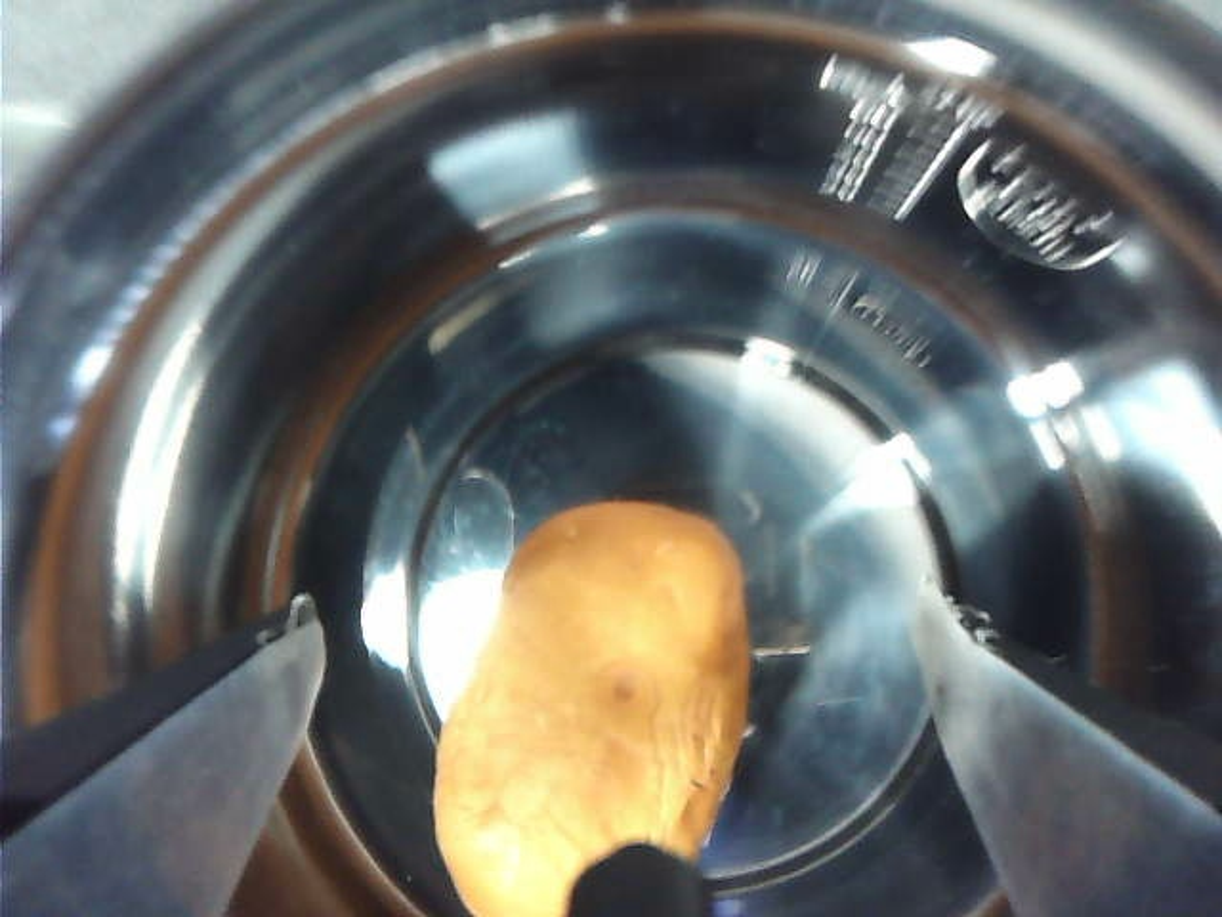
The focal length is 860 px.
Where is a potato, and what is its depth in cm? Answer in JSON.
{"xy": [602, 709], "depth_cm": 14.4}
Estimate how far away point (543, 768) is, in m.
0.145
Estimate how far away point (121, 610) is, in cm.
15.7
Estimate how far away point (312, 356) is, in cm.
18.3
